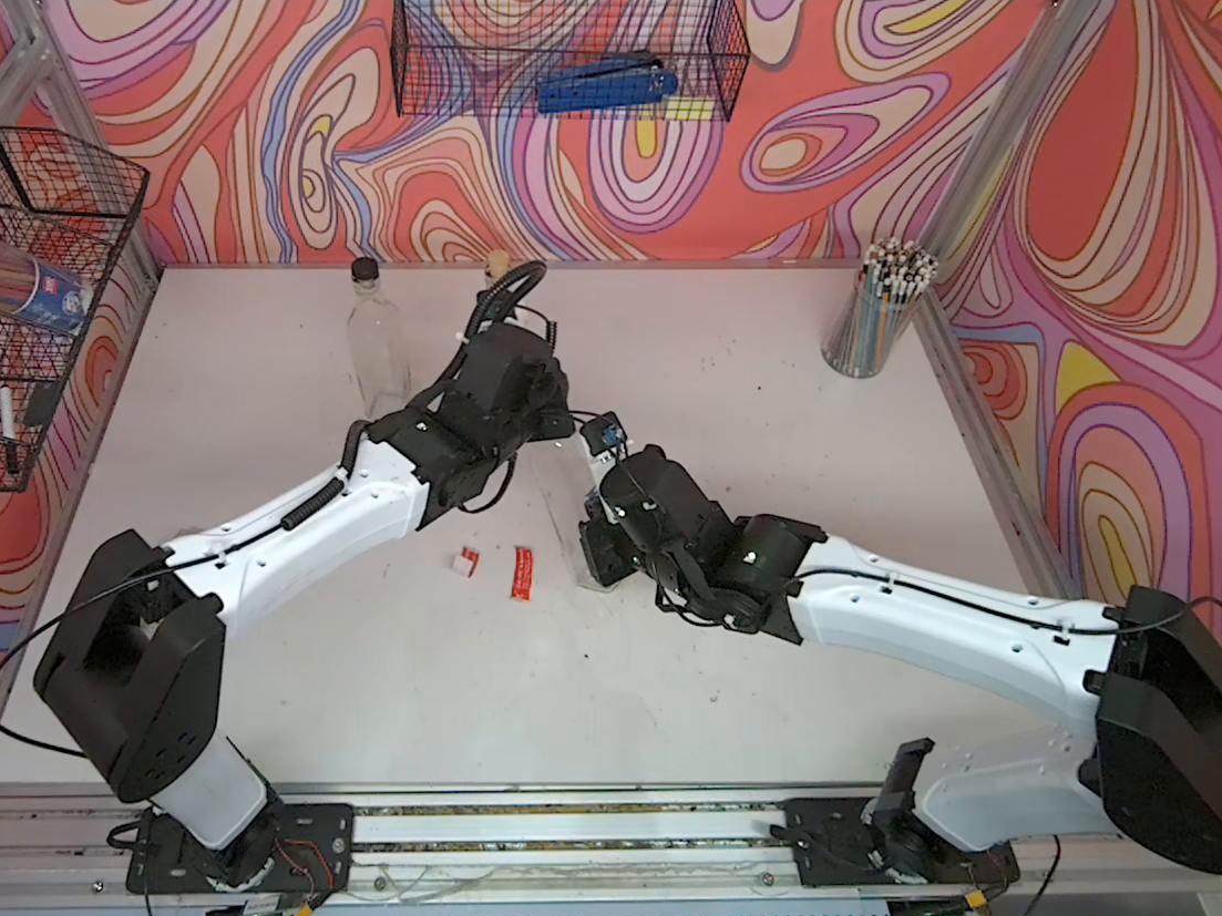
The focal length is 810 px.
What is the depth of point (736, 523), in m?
0.643
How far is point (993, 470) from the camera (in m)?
1.035
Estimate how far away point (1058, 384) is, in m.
0.987
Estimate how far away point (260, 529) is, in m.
0.495
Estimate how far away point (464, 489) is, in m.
0.613
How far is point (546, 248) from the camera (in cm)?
125.8
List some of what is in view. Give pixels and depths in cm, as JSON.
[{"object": "metal cup with pencils", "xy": [891, 278], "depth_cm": 96.8}]
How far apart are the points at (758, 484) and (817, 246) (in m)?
0.454
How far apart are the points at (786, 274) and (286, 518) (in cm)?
97.8
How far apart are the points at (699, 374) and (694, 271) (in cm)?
21.1
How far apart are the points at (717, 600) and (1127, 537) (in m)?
0.589
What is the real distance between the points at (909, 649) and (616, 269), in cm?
81.3
